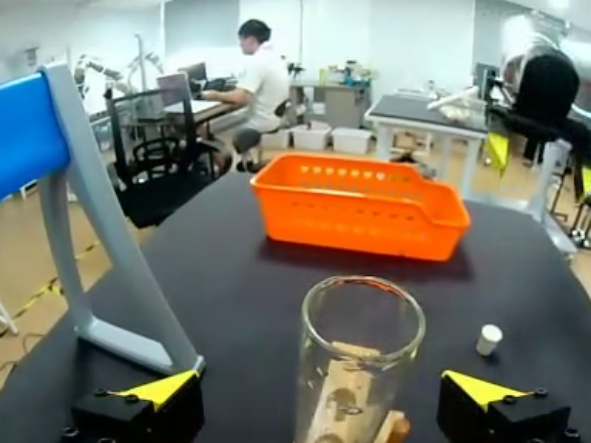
I'd like to know which is nearer the camera: pixel column 151, row 77 or pixel column 468, row 48.
Answer:
pixel column 151, row 77
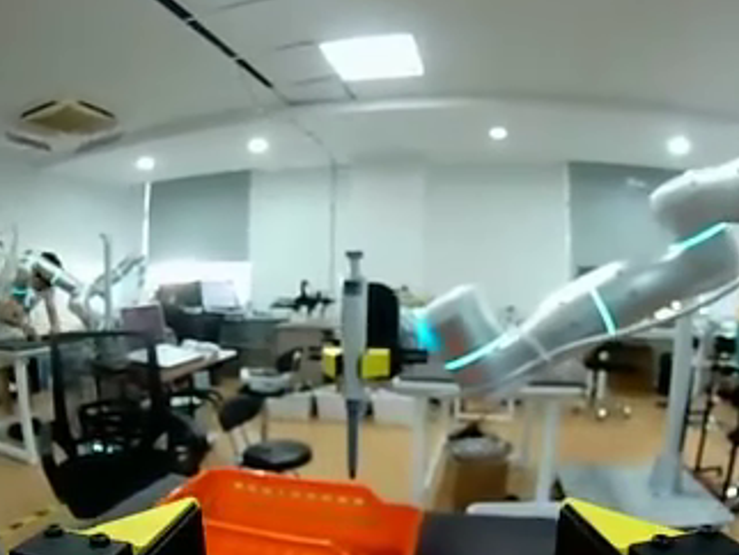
I'd like to know which is nearer the camera: pixel column 189, row 450 or pixel column 673, row 76.
Answer:
pixel column 189, row 450
